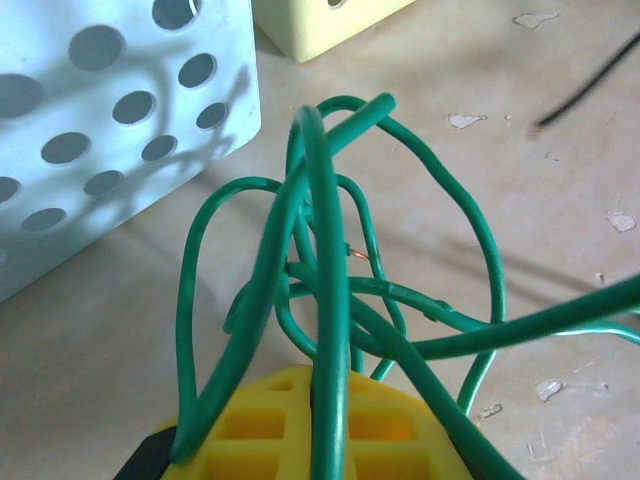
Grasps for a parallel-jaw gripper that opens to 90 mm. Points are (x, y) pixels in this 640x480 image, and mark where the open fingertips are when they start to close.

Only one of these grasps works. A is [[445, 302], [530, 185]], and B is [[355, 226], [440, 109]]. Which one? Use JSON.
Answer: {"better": "B", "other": "misses"}

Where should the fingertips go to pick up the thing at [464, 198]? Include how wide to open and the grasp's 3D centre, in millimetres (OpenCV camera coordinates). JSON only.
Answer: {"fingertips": [[362, 119], [452, 208]], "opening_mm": 37, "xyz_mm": [26, -23, 111]}

